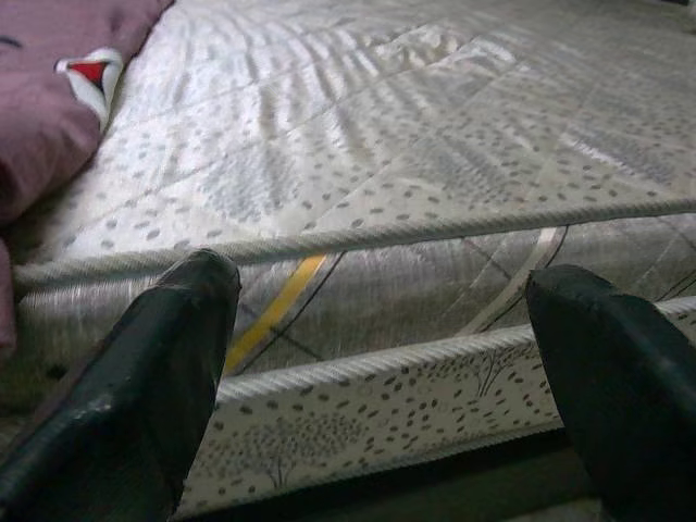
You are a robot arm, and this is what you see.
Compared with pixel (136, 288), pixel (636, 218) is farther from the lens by 79 millimetres.
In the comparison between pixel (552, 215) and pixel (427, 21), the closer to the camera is pixel (552, 215).
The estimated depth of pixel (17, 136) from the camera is 241 millimetres.
